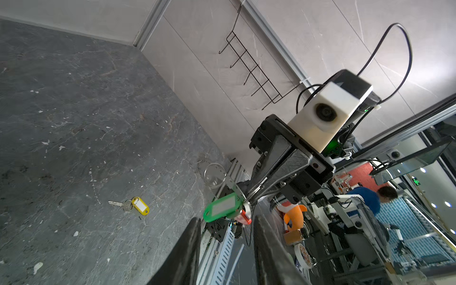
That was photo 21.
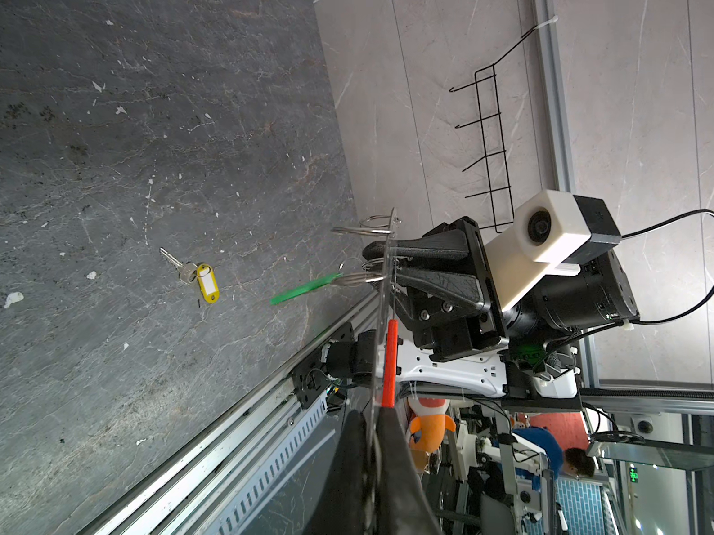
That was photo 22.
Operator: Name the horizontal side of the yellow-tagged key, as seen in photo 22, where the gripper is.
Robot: Right
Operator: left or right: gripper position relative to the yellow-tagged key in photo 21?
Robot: Right
